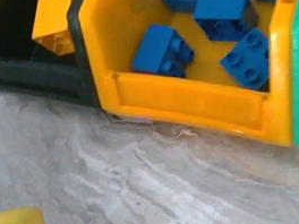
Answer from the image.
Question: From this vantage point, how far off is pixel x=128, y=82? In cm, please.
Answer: 26.1 cm, roughly.

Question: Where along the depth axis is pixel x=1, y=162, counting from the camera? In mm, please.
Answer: Close to 352 mm.

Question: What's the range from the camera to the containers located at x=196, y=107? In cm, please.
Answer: Estimated at 24.3 cm.

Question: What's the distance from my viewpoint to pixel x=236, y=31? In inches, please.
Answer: 10.7 in, roughly.

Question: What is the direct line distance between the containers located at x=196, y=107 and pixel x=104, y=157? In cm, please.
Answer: The distance is about 9.1 cm.

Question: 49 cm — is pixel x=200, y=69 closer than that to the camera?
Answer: yes

